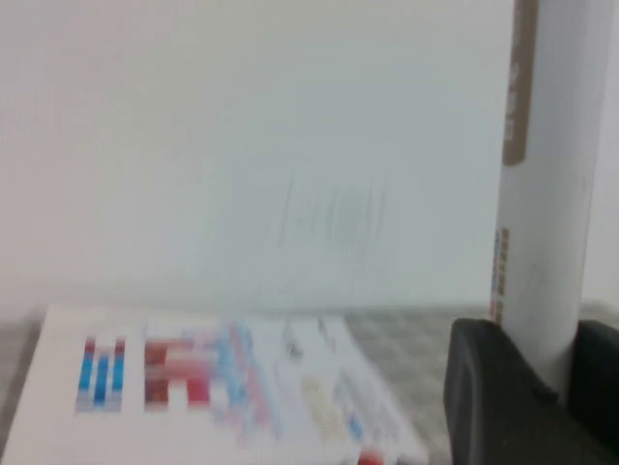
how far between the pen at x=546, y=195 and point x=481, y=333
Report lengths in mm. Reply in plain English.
The real-world distance between the pen at x=546, y=195 and point x=481, y=333 is approximately 27 millimeters.
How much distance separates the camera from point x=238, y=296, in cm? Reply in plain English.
Point x=238, y=296 is at a depth of 64.3 centimeters.
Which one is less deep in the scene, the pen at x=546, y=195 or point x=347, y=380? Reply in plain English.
Between the pen at x=546, y=195 and point x=347, y=380, the one closer to the camera is the pen at x=546, y=195.
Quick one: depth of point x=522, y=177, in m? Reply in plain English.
From the viewpoint of this photo, point x=522, y=177 is 0.104 meters away.
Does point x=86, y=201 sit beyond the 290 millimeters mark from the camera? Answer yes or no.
yes
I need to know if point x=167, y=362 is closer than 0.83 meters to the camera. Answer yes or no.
yes
